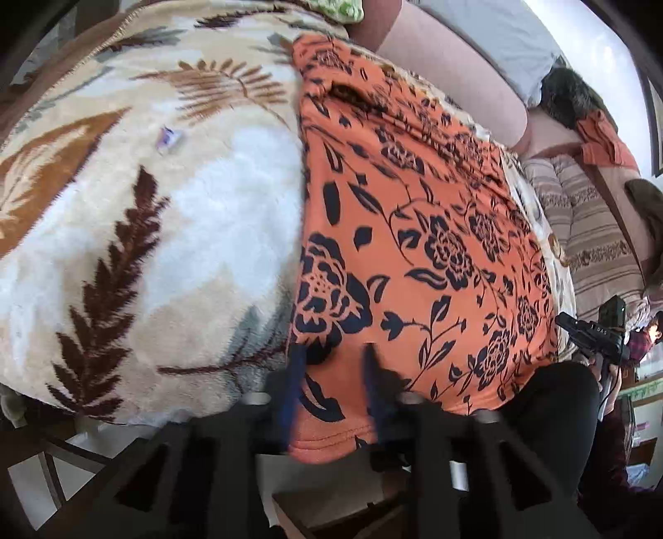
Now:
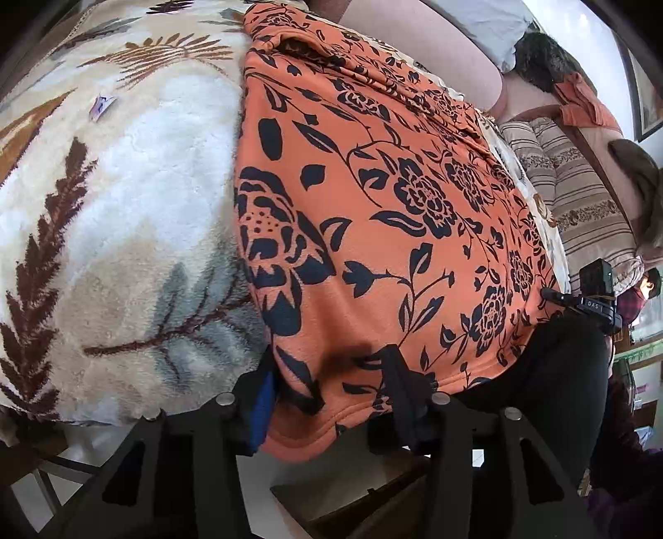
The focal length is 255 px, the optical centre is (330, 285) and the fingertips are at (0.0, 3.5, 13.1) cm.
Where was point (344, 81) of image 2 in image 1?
[385, 130]
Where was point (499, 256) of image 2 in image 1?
[508, 303]
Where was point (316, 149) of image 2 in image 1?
[366, 211]
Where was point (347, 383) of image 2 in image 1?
[370, 408]
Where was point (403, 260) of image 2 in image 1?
[426, 310]
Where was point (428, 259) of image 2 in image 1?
[446, 309]
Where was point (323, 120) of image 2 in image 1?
[371, 179]
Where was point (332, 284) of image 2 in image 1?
[366, 333]
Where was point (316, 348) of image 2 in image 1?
[345, 381]
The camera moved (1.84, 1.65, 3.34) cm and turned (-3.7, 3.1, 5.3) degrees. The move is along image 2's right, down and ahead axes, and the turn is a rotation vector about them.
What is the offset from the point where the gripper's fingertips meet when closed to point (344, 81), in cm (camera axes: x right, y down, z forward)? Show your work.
Same point in image 1: (385, 130)
Lens distortion: too large to triangulate
Estimated depth ≈ 20.3 cm
Right of the camera ≈ 1.5 cm
Down from the camera ≈ -21.3 cm
Offset = (right, down, depth) - fingertips = (1.5, -21.3, 20.3) - (0.0, 3.5, 13.1) = (1.5, -24.8, 7.2) cm
Would the fingertips close on that exact spot? no
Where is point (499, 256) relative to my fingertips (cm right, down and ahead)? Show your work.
Same point in image 1: (508, 303)
Lens distortion: too large to triangulate
Estimated depth ≈ 23.0 cm
Right of the camera ≈ 18.3 cm
Down from the camera ≈ -3.1 cm
Offset = (right, down, depth) - fingertips = (18.3, -3.1, 23.0) - (0.0, 3.5, 13.1) = (18.3, -6.6, 9.9) cm
Would the fingertips close on that exact spot? no
